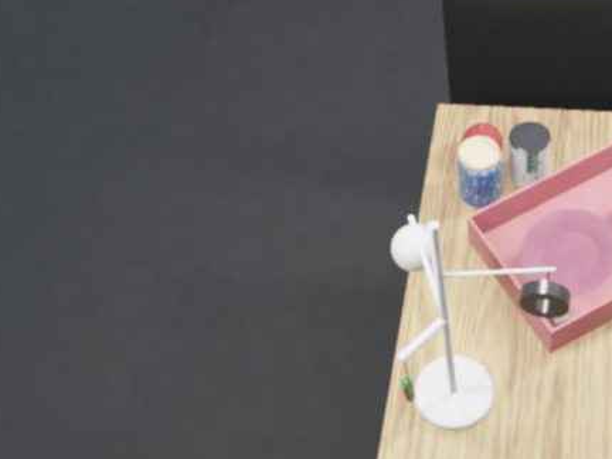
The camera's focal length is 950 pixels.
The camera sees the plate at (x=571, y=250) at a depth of 155 cm.
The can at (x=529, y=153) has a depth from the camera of 162 cm.
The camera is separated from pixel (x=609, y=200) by 166 cm.
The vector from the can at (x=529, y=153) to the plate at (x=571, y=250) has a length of 19 cm.
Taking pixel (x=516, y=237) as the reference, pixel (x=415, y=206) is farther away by 88 cm.
